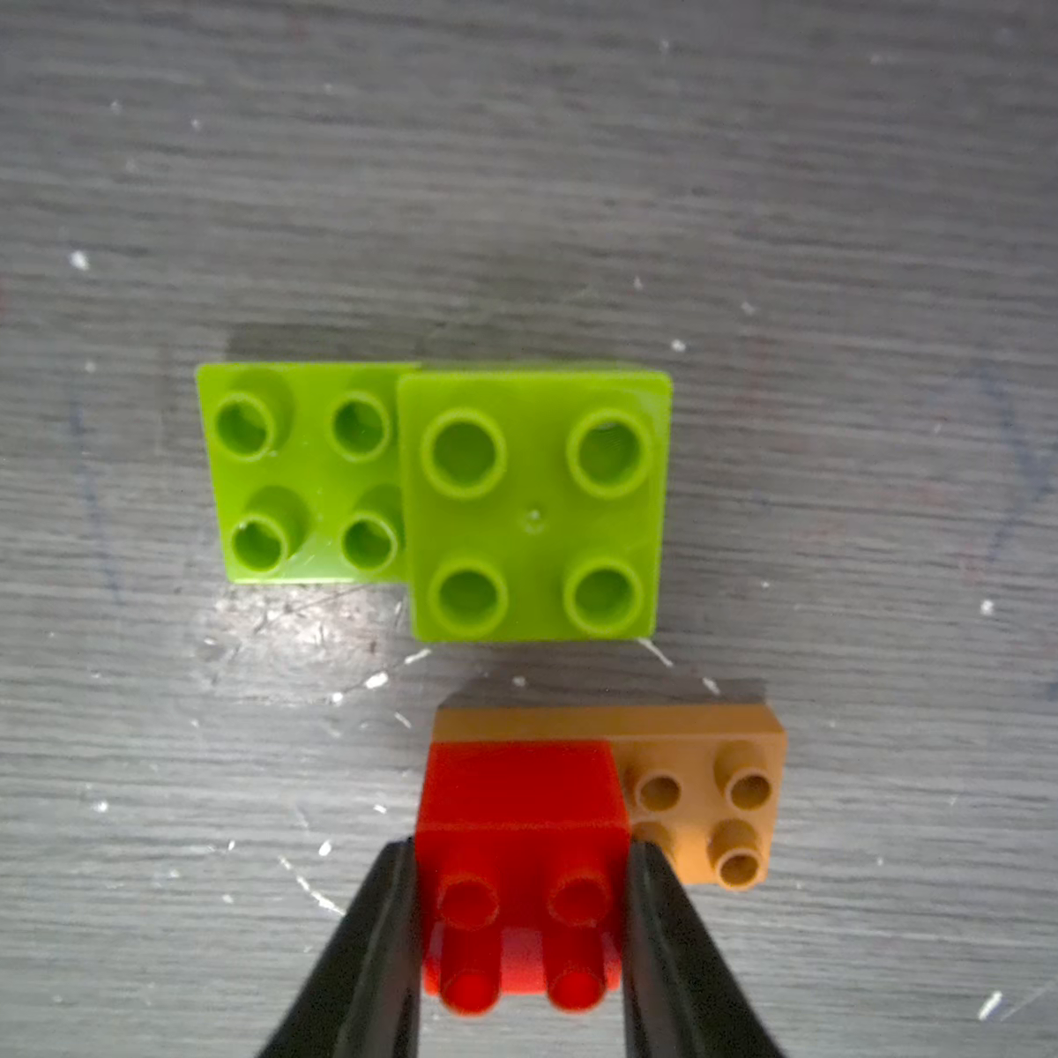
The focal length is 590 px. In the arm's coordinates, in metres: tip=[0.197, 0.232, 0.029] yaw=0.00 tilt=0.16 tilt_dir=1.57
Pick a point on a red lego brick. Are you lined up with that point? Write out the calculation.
Red lego brick: at (525, 809)
Where the gripper would land: (545, 870)
Offset right in the picture ≈ -0.003 m
Offset up in the picture ≈ 0.015 m
Picture right, in the arm's axes = (cos(yaw), sin(yaw)) = (cos(0.00), sin(0.00)) = (1.000, 0.000)
Picture up, in the arm's axes = (-sin(yaw), cos(yaw)) = (0.000, 1.000)
Move = offset right · picture right + offset up · picture up = -0.003 · (1.000, 0.000) + 0.015 · (0.000, 1.000) = (-0.003, 0.015) m
New position = tip + move = (0.197, 0.232) + (-0.003, 0.015) = (0.194, 0.247) m
Distance to move = √((-0.003)² + 0.015²) = 0.015 m
Lined up (within 0.02 m)? 0.015 < 0.02, so yes
